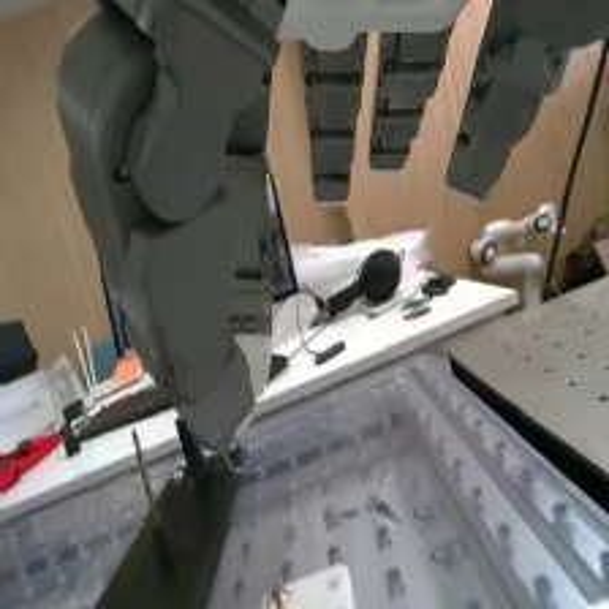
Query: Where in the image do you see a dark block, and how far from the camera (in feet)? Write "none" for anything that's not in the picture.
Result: (169, 545), 0.7 ft
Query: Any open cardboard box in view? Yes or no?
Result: No.
